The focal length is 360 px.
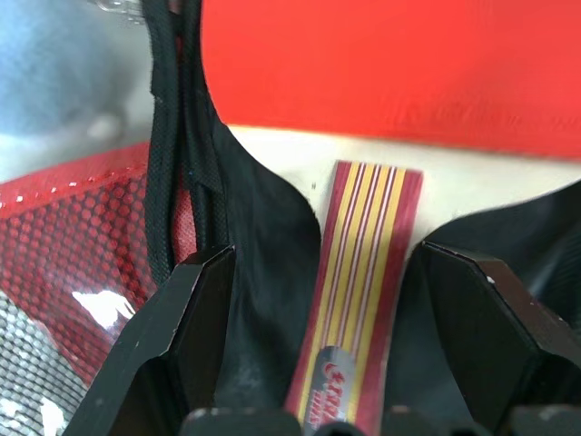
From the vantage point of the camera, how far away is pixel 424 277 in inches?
3.92

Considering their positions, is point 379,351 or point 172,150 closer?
point 379,351

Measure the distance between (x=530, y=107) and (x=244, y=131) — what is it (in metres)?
0.076

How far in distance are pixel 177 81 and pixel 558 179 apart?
0.125 meters

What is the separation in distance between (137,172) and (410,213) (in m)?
0.106

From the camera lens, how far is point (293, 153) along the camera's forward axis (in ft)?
0.338

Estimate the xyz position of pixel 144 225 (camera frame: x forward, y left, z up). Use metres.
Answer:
(0.144, 0.057, -0.003)

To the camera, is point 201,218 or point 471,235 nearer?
point 471,235

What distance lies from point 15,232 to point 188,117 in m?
0.090

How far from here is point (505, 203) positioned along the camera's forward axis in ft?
0.310

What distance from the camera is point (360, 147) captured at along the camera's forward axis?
0.100 m

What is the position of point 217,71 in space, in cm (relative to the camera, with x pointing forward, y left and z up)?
(10.8, 2.1, 4.4)

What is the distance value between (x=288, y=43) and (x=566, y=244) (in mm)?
98

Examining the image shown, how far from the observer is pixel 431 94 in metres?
0.098

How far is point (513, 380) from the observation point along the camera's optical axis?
0.066 m

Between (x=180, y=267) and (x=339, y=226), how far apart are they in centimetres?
4.4

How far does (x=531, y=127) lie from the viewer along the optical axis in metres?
0.092

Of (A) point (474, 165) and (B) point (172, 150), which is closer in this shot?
(A) point (474, 165)

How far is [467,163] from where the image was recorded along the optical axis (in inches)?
3.73

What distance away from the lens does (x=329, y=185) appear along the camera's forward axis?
0.102m

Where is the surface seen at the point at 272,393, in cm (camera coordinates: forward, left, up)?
(11.5, 0.4, -5.7)
